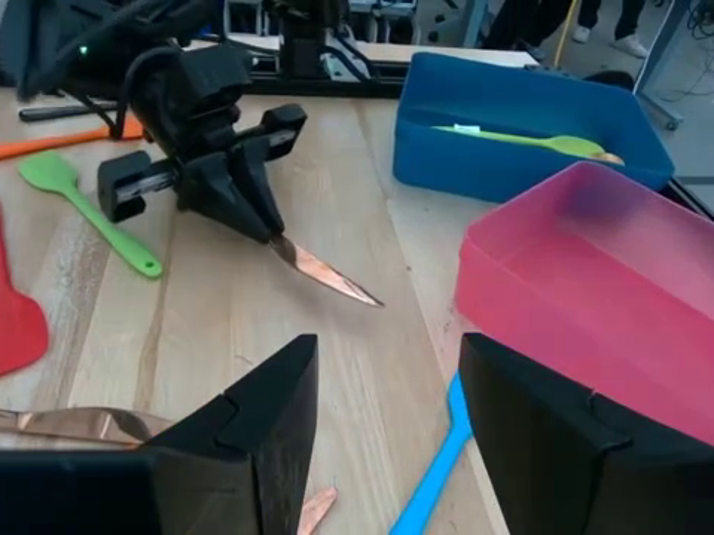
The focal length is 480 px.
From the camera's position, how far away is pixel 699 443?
62 mm

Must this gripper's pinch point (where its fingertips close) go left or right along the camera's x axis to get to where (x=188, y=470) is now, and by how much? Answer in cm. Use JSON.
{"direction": "left", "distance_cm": 2.1}

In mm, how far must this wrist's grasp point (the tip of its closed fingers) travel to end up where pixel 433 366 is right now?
233

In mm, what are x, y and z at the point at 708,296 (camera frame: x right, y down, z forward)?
(285, 24, 397)

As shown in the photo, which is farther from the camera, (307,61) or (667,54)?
(667,54)

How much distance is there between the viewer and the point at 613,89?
1.780 feet

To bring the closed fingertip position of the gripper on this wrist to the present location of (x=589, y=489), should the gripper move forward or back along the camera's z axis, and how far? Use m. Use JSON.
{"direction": "back", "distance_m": 0.049}

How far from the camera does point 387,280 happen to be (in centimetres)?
38.6

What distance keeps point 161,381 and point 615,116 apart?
53.7 centimetres

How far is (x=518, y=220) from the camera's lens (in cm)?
39.4

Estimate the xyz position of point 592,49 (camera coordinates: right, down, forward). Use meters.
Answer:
(1.590, -1.474, 3.289)

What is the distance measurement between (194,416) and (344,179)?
1.397ft

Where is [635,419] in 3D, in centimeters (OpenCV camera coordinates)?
(3.8, 2.1, 6.7)

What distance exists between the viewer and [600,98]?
0.553 metres

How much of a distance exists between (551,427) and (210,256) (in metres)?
0.343

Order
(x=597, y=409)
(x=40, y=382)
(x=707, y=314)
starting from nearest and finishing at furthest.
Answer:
(x=597, y=409) < (x=40, y=382) < (x=707, y=314)

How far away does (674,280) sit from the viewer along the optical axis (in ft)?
1.349

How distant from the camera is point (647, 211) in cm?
40.7

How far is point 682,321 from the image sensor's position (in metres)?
0.394

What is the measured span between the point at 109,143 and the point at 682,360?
0.539 meters

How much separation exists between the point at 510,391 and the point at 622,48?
13.219ft

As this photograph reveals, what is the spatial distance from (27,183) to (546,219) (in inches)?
18.25

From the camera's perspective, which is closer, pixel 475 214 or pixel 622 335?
pixel 622 335

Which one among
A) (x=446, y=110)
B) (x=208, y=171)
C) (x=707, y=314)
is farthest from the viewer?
(x=446, y=110)

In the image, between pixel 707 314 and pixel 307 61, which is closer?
pixel 707 314

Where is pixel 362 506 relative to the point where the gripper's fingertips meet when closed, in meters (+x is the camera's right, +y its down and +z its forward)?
(-0.004, 0.111, 0.152)

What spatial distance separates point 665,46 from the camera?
257.9 centimetres
